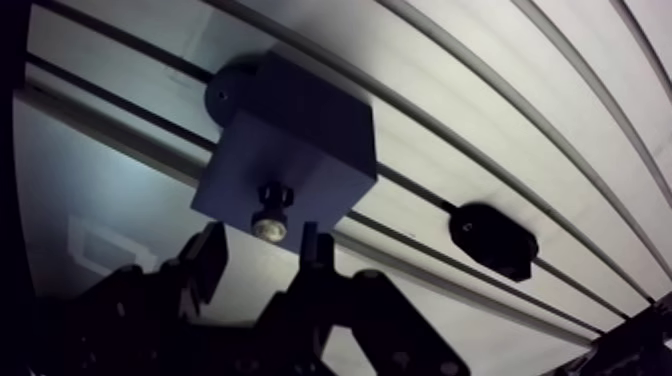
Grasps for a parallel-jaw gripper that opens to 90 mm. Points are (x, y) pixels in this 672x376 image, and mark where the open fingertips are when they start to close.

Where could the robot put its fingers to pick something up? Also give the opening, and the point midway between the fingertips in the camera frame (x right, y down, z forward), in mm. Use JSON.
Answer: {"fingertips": [[459, 257], [538, 225]], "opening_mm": 76, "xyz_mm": [144, 38, 307]}

